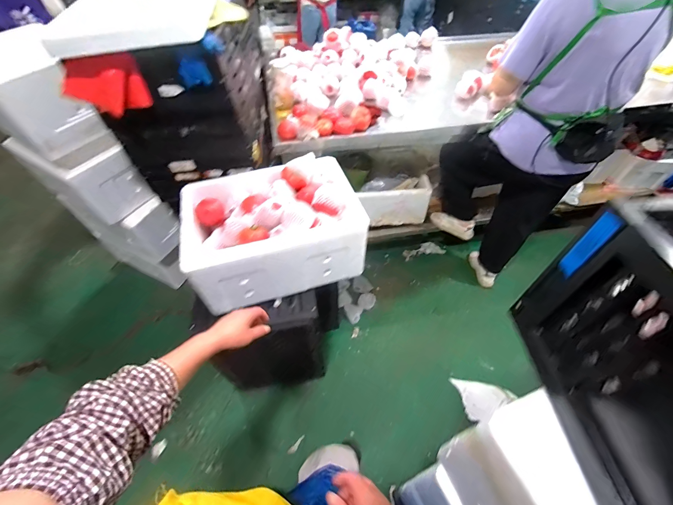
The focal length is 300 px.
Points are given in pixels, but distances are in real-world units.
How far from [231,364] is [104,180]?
35.48 inches

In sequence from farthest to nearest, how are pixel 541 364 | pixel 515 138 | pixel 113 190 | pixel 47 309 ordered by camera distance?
pixel 47 309
pixel 113 190
pixel 515 138
pixel 541 364

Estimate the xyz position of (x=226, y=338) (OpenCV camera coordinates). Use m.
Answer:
(-0.198, 0.154, 0.533)

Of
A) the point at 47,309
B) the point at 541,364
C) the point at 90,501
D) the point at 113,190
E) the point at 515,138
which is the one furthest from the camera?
the point at 47,309

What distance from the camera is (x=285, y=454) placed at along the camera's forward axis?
117.0 centimetres

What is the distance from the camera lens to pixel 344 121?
1.15 metres

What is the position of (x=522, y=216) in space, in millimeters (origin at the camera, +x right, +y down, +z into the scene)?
(866, -166, 1389)

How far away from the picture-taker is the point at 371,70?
136.1 cm

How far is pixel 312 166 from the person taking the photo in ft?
3.19

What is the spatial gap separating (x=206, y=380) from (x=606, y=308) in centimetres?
145.9

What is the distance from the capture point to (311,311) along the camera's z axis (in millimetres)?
937

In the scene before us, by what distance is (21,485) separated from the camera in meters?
0.25

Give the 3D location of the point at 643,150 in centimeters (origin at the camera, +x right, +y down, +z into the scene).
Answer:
(161.9, -53.9, 157.1)

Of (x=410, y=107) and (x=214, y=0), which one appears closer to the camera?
(x=214, y=0)

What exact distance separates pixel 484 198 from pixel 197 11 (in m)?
1.42

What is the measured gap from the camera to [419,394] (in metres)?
1.34

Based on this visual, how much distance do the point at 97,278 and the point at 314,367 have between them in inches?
57.77

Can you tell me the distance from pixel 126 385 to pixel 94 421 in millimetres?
48

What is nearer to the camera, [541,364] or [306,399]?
[541,364]

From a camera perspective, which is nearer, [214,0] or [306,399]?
[214,0]

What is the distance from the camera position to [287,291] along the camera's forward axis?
0.95 meters

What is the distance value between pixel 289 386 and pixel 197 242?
0.79 metres

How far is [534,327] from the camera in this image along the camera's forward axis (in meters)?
0.40
